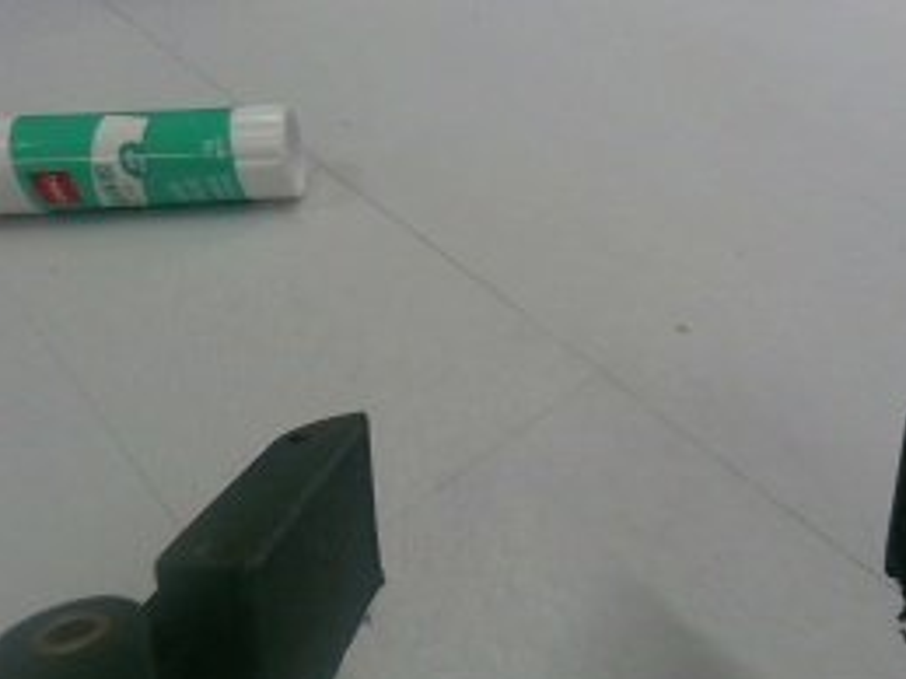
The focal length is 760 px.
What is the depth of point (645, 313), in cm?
19.4
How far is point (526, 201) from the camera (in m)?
0.224
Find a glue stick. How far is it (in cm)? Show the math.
Position in the image: (40, 162)
Endpoints: (104, 112), (108, 203)
Size in the image = √((108 - 104)² + (203 - 112)²) = 91 px
Real size ≈ 2.3 cm
Distance = focal length · real size / size in the image = 760 · 2.3 / 91 = 19.2 cm
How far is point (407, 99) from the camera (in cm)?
26.1
